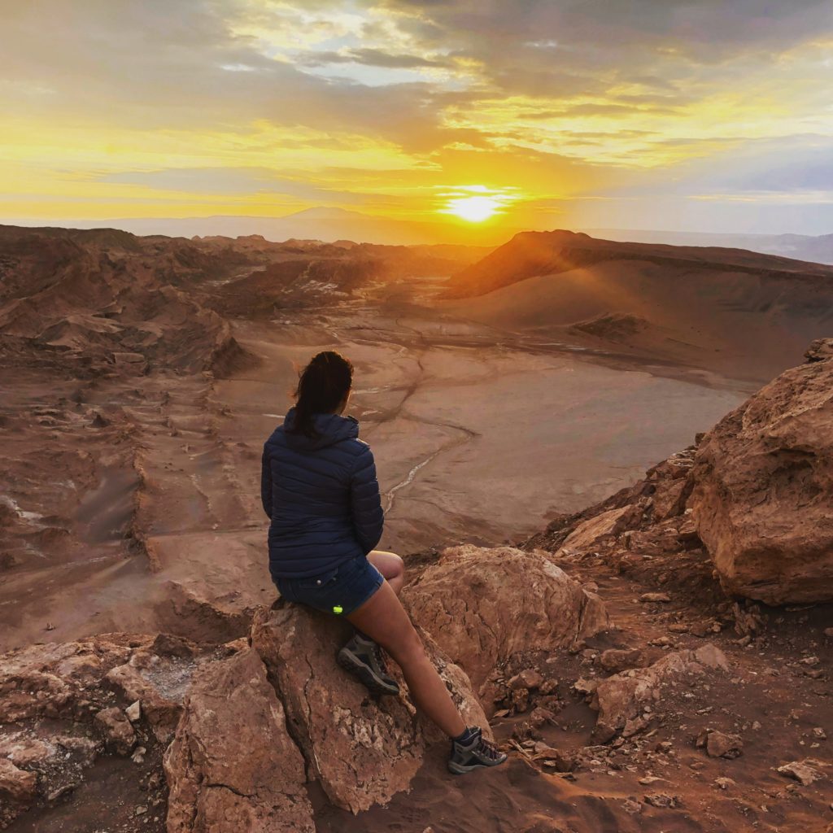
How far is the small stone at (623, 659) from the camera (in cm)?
396.1
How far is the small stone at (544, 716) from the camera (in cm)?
359.6
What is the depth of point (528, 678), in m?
3.957
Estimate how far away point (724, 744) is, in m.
2.939
